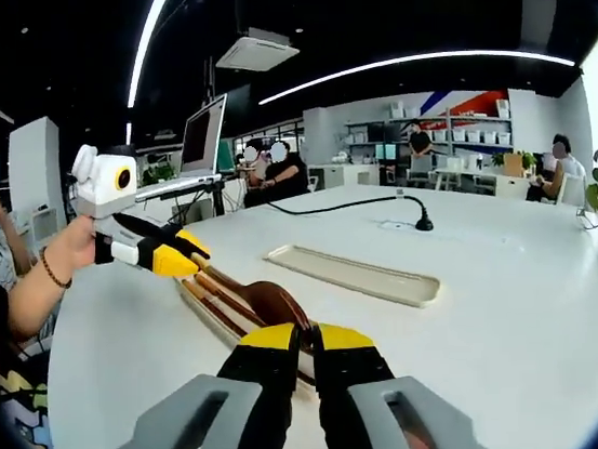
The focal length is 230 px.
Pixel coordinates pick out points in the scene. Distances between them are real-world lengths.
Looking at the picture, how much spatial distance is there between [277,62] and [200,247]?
3526 mm

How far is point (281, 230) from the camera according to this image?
1.543 ft

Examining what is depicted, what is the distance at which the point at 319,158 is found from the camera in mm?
5322

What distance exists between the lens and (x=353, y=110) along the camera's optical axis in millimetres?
4833

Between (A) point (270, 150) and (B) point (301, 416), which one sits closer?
(B) point (301, 416)

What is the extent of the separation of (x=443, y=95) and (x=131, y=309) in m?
5.35

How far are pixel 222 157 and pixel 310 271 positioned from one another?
5.471 feet

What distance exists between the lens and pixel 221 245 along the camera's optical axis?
1.353 ft

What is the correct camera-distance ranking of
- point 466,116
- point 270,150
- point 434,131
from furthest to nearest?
point 434,131 > point 466,116 > point 270,150

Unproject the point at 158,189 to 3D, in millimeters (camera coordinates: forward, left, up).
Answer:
(482, 348, 84)

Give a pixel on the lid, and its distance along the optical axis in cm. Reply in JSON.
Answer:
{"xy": [354, 276], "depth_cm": 26.6}

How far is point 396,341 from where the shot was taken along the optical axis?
0.504ft

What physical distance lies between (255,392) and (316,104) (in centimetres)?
587.3

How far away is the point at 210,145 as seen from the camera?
0.60 metres

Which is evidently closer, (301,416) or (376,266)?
(301,416)

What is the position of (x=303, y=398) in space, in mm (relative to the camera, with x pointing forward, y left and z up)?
(114, -2, -111)

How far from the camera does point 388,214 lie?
1.714 feet

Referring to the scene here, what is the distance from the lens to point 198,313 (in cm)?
21.1
